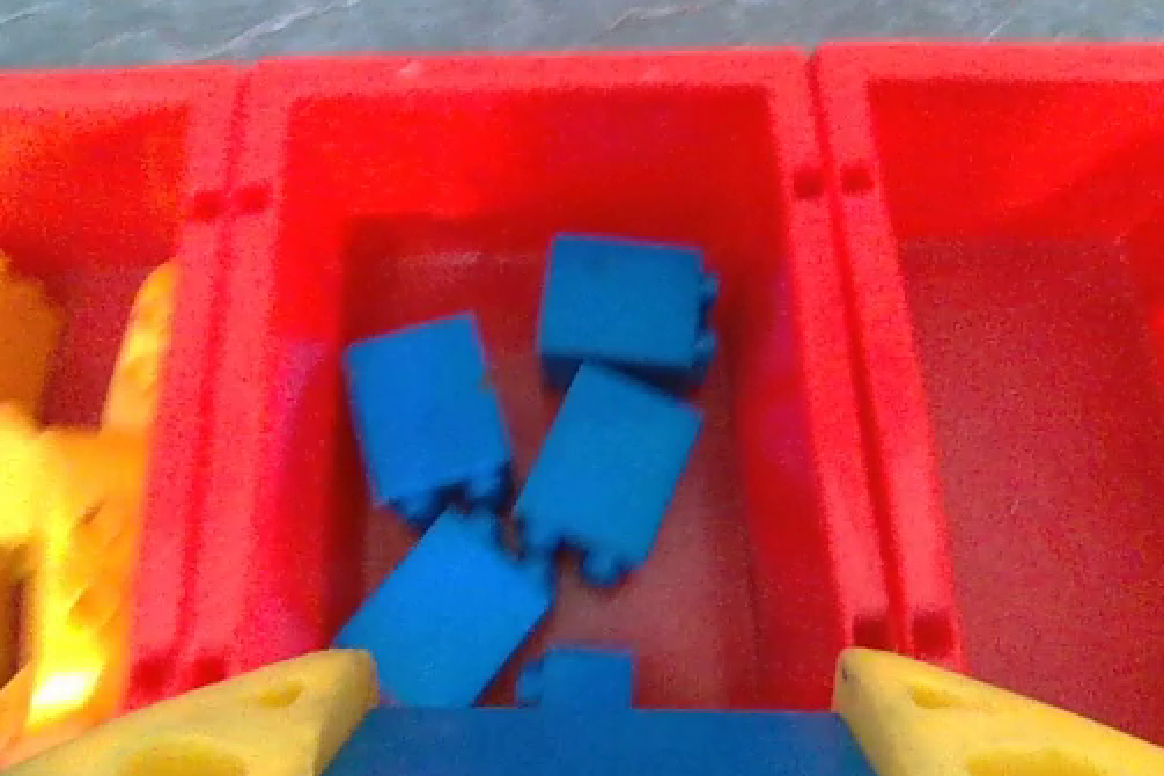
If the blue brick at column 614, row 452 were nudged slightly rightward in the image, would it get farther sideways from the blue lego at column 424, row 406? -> yes
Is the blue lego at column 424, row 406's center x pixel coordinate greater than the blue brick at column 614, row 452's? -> no
